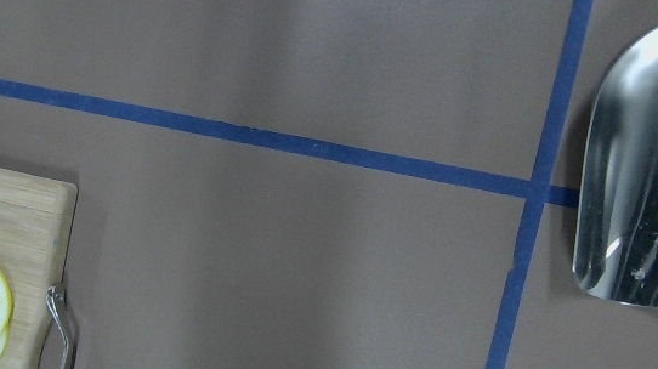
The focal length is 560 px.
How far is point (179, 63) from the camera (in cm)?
33.1
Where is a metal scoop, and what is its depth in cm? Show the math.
Position in the image: (620, 223)
Endpoints: (614, 61), (614, 300)
Size in the image = 300 - 61 = 239 px
Actual size: about 12.1 cm
Depth = focal length * actual size / size in the image = 560 * 12.1 / 239 = 28.4 cm
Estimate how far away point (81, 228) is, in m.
0.34
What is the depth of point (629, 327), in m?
0.30
